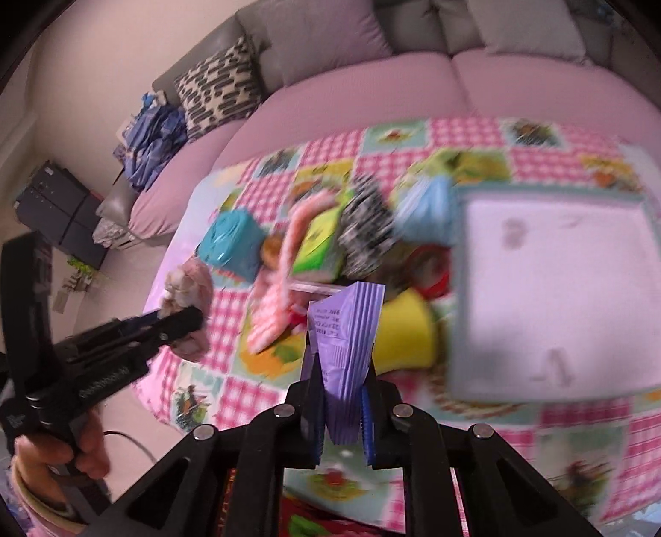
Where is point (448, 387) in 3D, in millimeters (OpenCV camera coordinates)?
(108, 107, 206)

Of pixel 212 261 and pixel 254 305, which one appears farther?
pixel 254 305

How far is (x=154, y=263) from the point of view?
1844mm

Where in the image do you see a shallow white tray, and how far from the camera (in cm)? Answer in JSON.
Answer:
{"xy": [561, 289], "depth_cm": 18.7}

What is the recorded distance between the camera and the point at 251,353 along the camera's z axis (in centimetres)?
31.8

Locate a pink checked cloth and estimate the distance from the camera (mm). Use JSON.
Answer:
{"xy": [279, 289], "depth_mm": 295}

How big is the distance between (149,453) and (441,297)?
1.866 m

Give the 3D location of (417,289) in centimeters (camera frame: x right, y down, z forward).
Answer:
(9.2, 2.2, 26.6)

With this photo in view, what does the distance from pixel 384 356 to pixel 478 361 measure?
90mm

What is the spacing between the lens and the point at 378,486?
17.8cm

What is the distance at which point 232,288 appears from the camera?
392mm

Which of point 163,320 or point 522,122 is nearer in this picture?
point 163,320

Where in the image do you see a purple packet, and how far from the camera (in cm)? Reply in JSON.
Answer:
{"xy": [348, 332], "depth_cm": 8.7}

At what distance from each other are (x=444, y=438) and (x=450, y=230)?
24.2 centimetres

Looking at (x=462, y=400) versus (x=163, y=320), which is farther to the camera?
(x=462, y=400)

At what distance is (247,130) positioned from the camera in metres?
0.770

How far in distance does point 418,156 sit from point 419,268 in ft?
0.639

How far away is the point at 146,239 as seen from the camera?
3.961 feet

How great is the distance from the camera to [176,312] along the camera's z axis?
16.5 cm

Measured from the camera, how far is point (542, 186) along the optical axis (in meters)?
0.221
